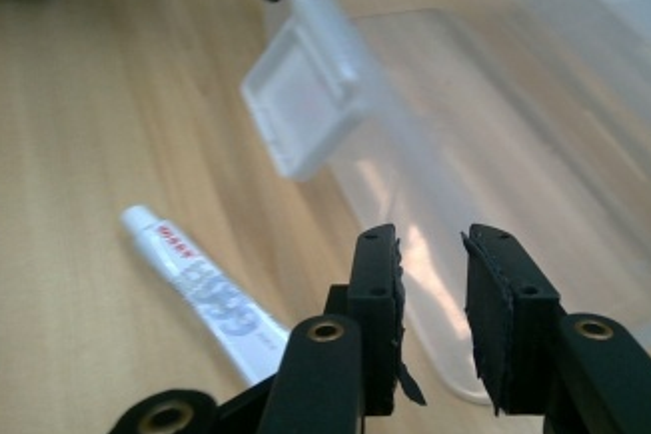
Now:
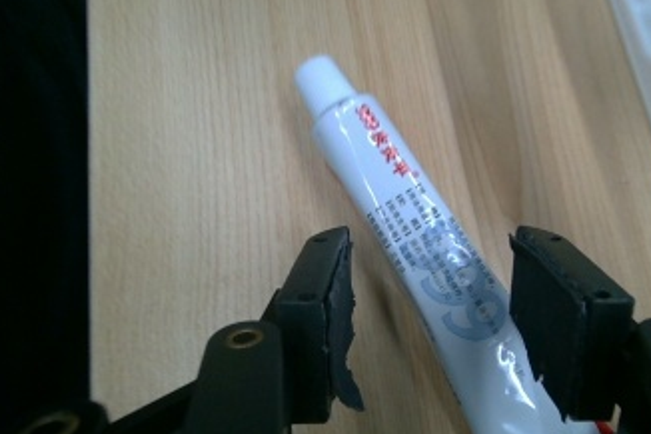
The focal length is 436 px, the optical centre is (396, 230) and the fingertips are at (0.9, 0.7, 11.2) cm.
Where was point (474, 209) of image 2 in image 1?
[247, 273]
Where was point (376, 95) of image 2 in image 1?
[179, 221]
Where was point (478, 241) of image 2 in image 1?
[251, 290]
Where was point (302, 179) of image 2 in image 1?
[135, 277]
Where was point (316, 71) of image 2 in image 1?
[134, 212]
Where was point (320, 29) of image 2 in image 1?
[140, 191]
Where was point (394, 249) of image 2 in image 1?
[190, 296]
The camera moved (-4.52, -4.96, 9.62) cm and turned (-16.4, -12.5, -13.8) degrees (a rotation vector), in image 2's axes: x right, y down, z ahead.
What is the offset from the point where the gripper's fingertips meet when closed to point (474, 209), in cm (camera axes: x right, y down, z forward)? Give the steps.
In image 1: (247, 273)
Lens distortion: small
With the camera's turn undone = (247, 273) rotated by (16.4, 12.5, 13.8) degrees = (354, 124)
Disparity in x = 354 - 474 = -120 px
Pixels from centre = 354 - 396 = -42 px
Depth = (focal length * move right - pixels from centre * move ahead) / disparity = (436 * (-4.52) - (-42) * 9.62) / (-120) = (-1970.72 - (-404.04)) / (-120) = -1566.68 / (-120) = 13.1 cm
Right of the camera = (x - centre x) * depth / focal length = (474 - 396) * 13.1 / 436 = 2.3 cm
Down from the camera = (y - centre y) * depth / focal length = (209 - 230) * 13.1 / 436 = -0.6 cm
From the fingertips = (right, down, depth) - fingertips = (2.3, -0.6, 13.1) - (0.9, 0.7, 11.2) = (1.4, -1.3, 1.9) cm
Between the fingers? no
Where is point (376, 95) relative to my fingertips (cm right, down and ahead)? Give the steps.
In image 1: (179, 221)
Lens distortion: small
With the camera's turn undone = (179, 221) rotated by (16.4, 12.5, 13.8) degrees = (301, 58)
Disparity in x = 301 - 376 = -75 px
Pixels from centre = 301 - 396 = -95 px
Depth = (focal length * move right - pixels from centre * move ahead) / disparity = (436 * (-4.52) - (-95) * 9.62) / (-75) = (-1970.72 - (-913.9)) / (-75) = -1056.82 / (-75) = 14.1 cm
Right of the camera = (x - centre x) * depth / focal length = (376 - 396) * 14.1 / 436 = -0.6 cm
Down from the camera = (y - centre y) * depth / focal length = (95 - 230) * 14.1 / 436 = -4.4 cm
From the fingertips = (right, down, depth) - fingertips = (-0.6, -4.4, 14.1) - (0.9, 0.7, 11.2) = (-1.5, -5.1, 2.9) cm
Between the fingers? no
